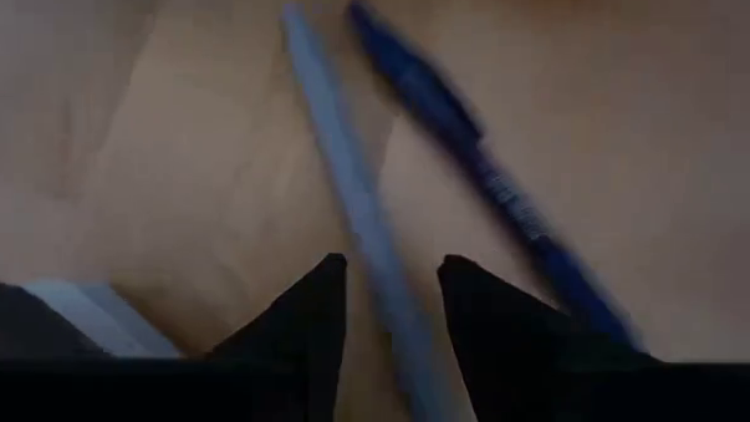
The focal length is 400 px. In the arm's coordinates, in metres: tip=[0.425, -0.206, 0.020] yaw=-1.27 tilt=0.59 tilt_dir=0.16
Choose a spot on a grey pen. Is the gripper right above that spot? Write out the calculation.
Grey pen: at (352, 204)
Going straight down, the gripper lands at: (389, 272)
Gap right in the picture: about -0.011 m
Gap up in the picture: about 0.019 m
Picture right, in the arm's axes = (cos(yaw), sin(yaw)) = (cos(-1.27), sin(-1.27)) = (0.296, -0.955)
Picture up, in the arm's axes = (-sin(yaw), cos(yaw)) = (0.955, 0.296)
Move = gap right * picture right + gap up * picture up = -0.011 * (0.296, -0.955) + 0.019 * (0.955, 0.296) = (0.015, 0.016) m
Target = tip + move = (0.425, -0.206) + (0.015, 0.016) = (0.440, -0.190) m
Distance to move = sqrt(0.015^2 + 0.016^2) = 0.022 m
Lined up (within 0.02 m)? 0.022 >= 0.02, so no
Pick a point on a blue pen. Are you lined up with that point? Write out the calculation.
Blue pen: at (489, 187)
Going straight down, the gripper lands at: (389, 272)
Gap right in the picture: about 0.030 m
Gap up in the picture: about 0.025 m
Picture right, in the arm's axes = (cos(yaw), sin(yaw)) = (cos(-1.27), sin(-1.27)) = (0.296, -0.955)
Picture up, in the arm's axes = (-sin(yaw), cos(yaw)) = (0.955, 0.296)
Move = gap right * picture right + gap up * picture up = 0.030 * (0.296, -0.955) + 0.025 * (0.955, 0.296) = (0.033, -0.021) m
Target = tip + move = (0.425, -0.206) + (0.033, -0.021) = (0.458, -0.227) m
Distance to move = sqrt(0.033^2 + (-0.021)^2) = 0.039 m
Lined up (within 0.02 m)? 0.039 >= 0.02, so no
